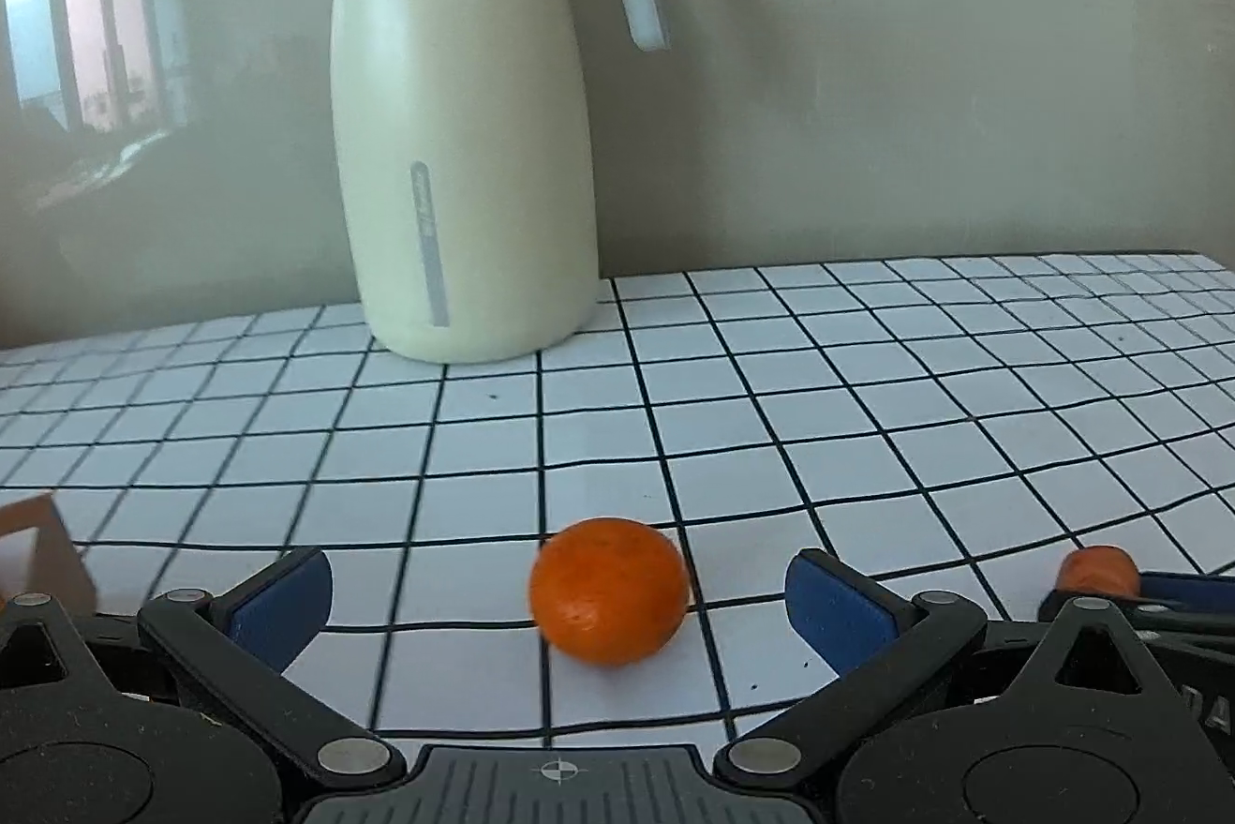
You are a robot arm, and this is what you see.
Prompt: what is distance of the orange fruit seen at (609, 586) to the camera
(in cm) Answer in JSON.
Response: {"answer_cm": 16.9}

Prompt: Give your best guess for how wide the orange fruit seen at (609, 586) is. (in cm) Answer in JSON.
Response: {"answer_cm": 4.1}

